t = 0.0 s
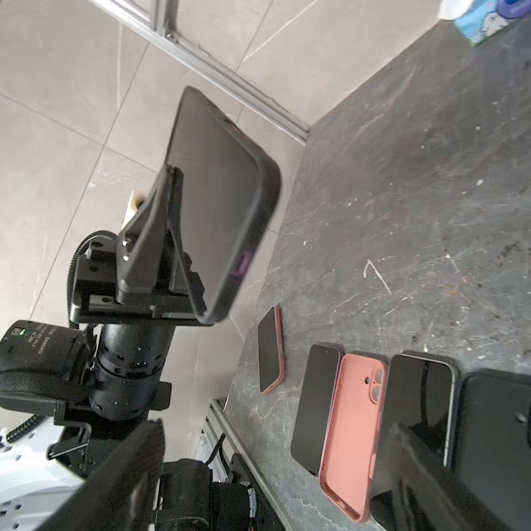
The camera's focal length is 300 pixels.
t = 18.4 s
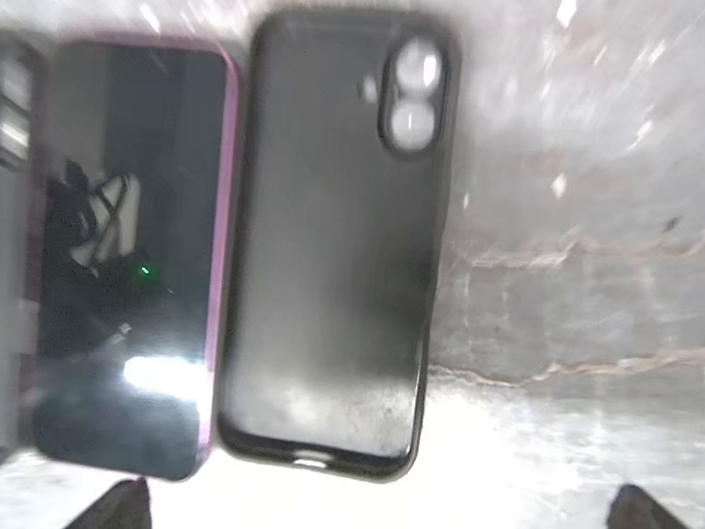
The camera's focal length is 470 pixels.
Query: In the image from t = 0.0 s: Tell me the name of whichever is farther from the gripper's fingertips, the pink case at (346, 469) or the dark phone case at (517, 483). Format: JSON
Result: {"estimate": "pink case"}
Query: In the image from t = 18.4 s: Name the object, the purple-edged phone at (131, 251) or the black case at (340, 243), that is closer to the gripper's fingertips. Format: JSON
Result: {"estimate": "black case"}
